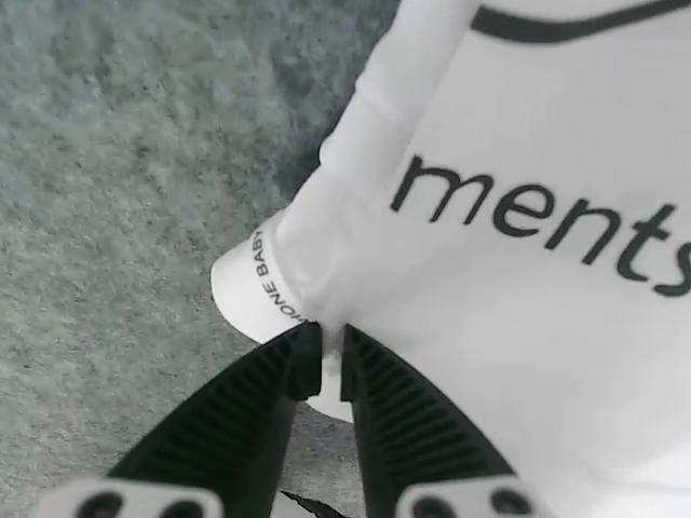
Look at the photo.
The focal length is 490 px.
depth from camera for the grey carpeted table at (x=119, y=162)
Tell me briefly.
=> From the viewpoint of this photo, the grey carpeted table at (x=119, y=162) is 15.6 cm away.
The grey carpeted table at (x=119, y=162) and point (x=252, y=398): distance? Tell me briefly.
=> A string stretched from the grey carpeted table at (x=119, y=162) to point (x=252, y=398) would measure 9.8 cm.
42 cm — is point (x=81, y=401) closer than that to the camera? Answer yes or no.
=> yes
What's the spatial distance between point (x=201, y=275) and point (x=189, y=92)? Tell me briefly.
=> Point (x=189, y=92) lies at a distance from point (x=201, y=275) of about 6.8 cm.
Looking at this photo, what's the depth of point (x=377, y=412)? Tell me briefly.
=> Point (x=377, y=412) sits 10.0 cm from the camera.
How far is point (x=152, y=290) from point (x=175, y=58)? Tell me briefly.
=> The Euclidean distance from point (x=152, y=290) to point (x=175, y=58) measures 9.0 cm.
I want to know how far point (x=252, y=398) is from the camera. Tell me briefly.
=> Point (x=252, y=398) appears at a camera distance of 10.1 cm.
How far is point (x=81, y=401) away from point (x=377, y=412)? Tell me briefly.
=> The Euclidean distance from point (x=81, y=401) to point (x=377, y=412) measures 19.5 cm.
